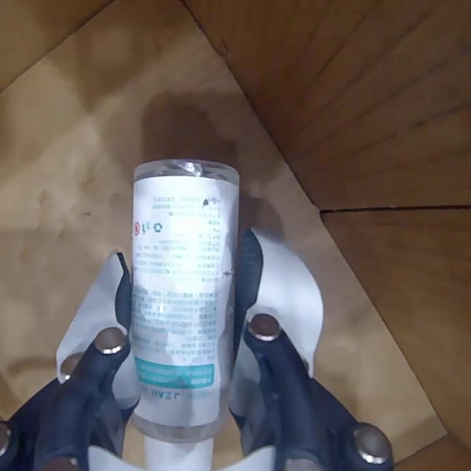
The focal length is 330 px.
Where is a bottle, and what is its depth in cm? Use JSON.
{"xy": [183, 208], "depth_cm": 10.0}
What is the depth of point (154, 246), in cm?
10.3
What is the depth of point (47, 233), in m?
0.177
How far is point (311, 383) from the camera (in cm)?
7.6
